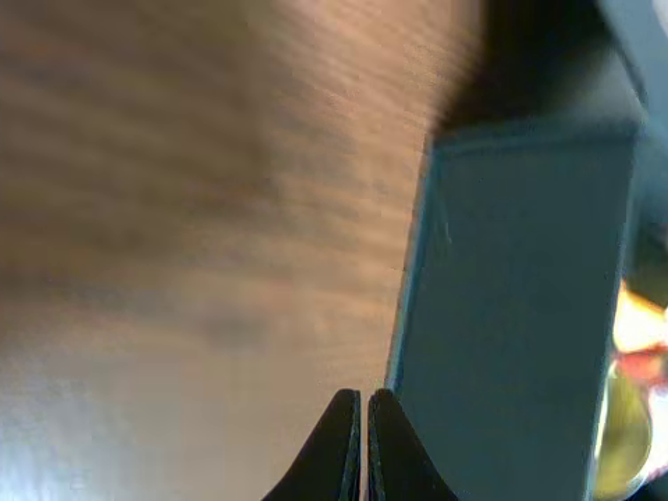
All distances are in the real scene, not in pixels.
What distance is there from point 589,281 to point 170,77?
0.429 feet

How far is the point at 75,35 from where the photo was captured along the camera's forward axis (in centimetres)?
10.9

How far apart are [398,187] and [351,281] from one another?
4.2 cm

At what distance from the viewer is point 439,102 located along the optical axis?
0.613 feet

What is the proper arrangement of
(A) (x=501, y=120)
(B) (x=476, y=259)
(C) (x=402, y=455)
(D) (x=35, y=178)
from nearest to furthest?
(C) (x=402, y=455) < (D) (x=35, y=178) < (B) (x=476, y=259) < (A) (x=501, y=120)

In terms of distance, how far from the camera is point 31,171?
10.6cm

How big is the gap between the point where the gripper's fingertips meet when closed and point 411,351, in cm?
9.0

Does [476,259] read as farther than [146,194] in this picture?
Yes

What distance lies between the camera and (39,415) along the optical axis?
112 millimetres

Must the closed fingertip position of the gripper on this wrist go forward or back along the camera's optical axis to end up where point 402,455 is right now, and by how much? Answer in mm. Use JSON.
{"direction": "back", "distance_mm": 31}

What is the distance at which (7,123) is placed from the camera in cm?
10.3

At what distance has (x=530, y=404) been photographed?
13.5 centimetres

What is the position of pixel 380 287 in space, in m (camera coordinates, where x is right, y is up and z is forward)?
(0.019, -0.014, 0.177)

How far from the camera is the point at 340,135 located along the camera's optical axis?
0.16m

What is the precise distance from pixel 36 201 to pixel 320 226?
0.08m

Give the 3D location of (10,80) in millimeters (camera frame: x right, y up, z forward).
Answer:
(-71, 37, 103)

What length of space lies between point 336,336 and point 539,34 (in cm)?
19.1

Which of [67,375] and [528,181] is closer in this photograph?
[67,375]

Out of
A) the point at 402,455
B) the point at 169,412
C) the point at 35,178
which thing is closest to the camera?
the point at 402,455

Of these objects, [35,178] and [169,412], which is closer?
[35,178]

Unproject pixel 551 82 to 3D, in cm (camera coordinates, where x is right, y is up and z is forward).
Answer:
(11.8, 9.1, 23.7)

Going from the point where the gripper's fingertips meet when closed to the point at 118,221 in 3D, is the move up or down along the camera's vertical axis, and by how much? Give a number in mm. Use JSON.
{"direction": "up", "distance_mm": 41}

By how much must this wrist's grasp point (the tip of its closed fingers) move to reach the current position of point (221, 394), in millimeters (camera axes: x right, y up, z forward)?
(-39, -10, 45)

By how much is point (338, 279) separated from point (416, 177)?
5.5 centimetres

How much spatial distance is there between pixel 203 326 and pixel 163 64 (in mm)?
73

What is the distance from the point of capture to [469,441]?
0.15 m

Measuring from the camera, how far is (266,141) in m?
0.14
